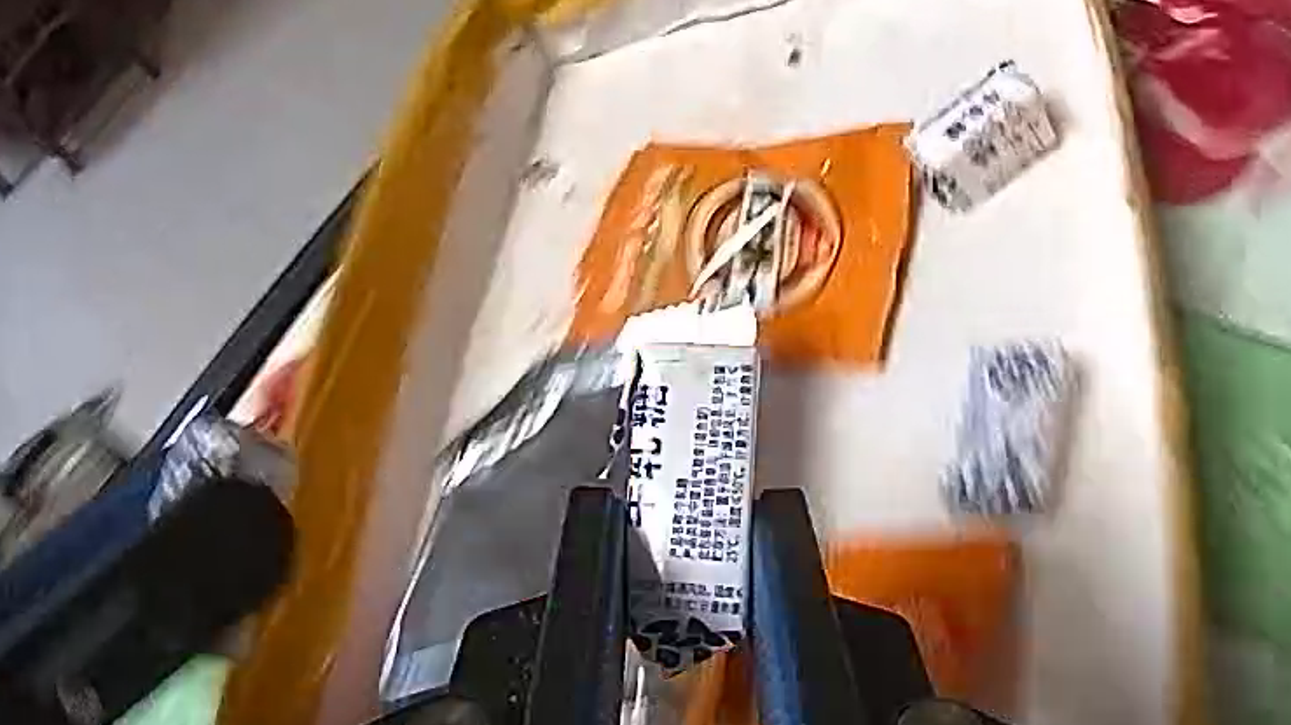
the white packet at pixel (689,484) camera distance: 123 millimetres
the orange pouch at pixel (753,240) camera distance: 266 millimetres
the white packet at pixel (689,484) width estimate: 16 millimetres
